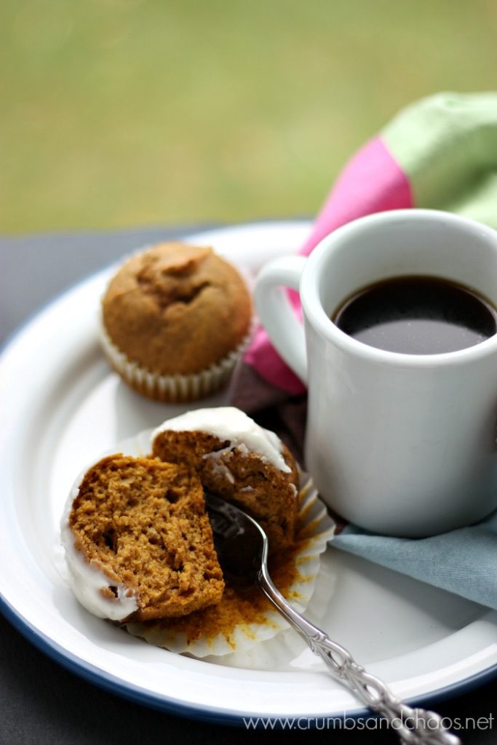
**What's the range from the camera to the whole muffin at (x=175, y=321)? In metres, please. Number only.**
0.571

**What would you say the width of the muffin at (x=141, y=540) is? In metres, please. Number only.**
0.066

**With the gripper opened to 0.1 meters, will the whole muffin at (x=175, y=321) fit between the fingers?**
yes

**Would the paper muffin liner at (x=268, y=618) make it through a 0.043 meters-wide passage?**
no

